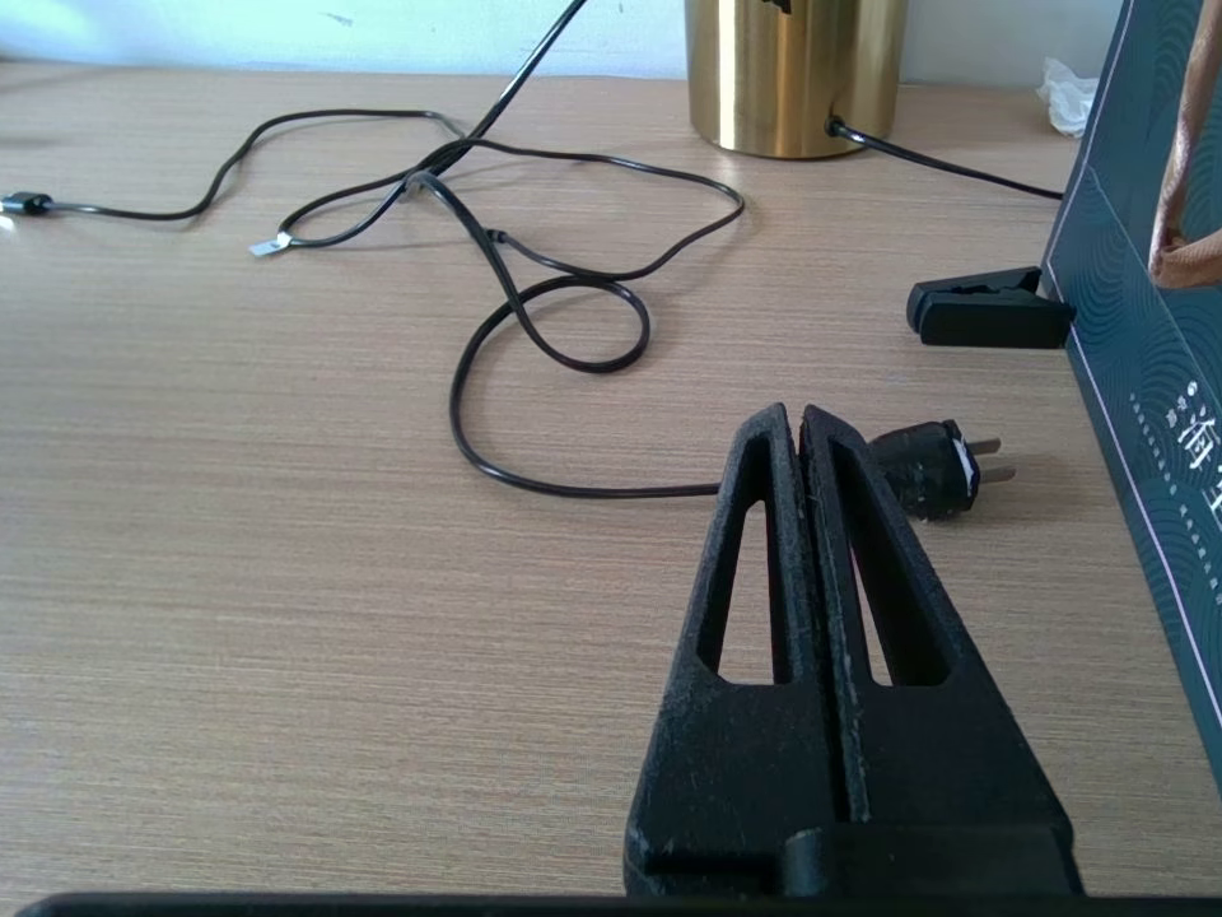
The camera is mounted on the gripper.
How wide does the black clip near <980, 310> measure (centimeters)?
3.1

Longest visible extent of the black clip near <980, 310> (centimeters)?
6.6

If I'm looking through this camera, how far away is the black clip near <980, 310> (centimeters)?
33.5

